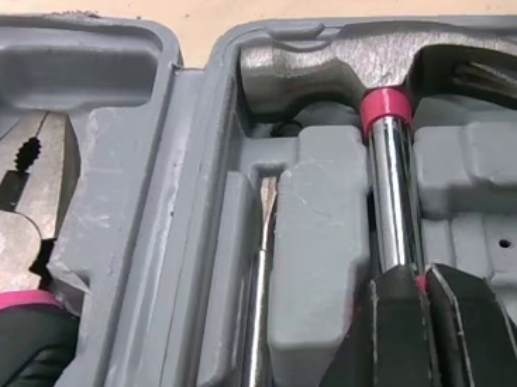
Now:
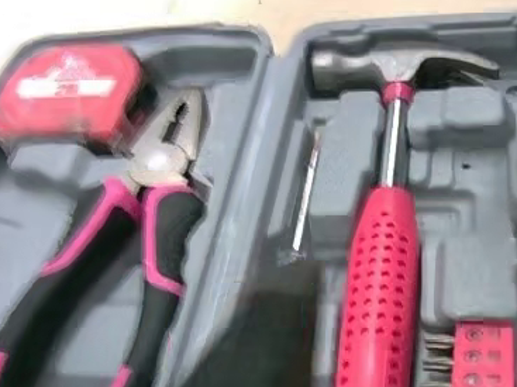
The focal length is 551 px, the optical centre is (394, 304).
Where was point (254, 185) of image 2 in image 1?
[165, 292]
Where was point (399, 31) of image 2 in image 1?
[382, 34]
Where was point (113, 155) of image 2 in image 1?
out of view
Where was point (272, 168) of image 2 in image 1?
[197, 259]
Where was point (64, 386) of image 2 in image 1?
out of view
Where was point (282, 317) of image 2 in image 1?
on the gripper
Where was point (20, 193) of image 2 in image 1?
out of view
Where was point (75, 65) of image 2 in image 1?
out of view
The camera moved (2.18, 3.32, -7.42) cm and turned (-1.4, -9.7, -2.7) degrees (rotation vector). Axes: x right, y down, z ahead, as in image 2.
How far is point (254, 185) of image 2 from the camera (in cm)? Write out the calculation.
Same point in image 1: (165, 292)
Lens distortion: small
Corrected for the turn = (165, 292) rotated by (1.4, 9.7, 2.7) degrees = (269, 271)
Disparity in y = 271 - 185 = 86 px
Pixels from centre = 271 - 304 = -33 px
Depth = (focal length × move down - pixels from centre × move ahead) / disparity = (551 × 3.32 - (-33) × (-7.42)) / 86 = (1829.32 - 244.86) / 86 = 1584.46 / 86 = 18.4 cm
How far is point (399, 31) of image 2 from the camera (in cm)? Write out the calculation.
Same point in image 1: (382, 34)
Lens distortion: small
Corrected for the turn = (382, 34) rotated by (1.4, 9.7, 2.7) degrees = (490, 15)
Disparity in x = 490 - 399 = 91 px
Pixels from centre = 490 - 394 = 96 px
Depth = (focal length × move right - pixels from centre × move ahead) / disparity = (551 × 2.18 - 96 × (-7.42)) / 91 = (1201.18 - (-712.32)) / 91 = 1913.5 / 91 = 21.0 cm
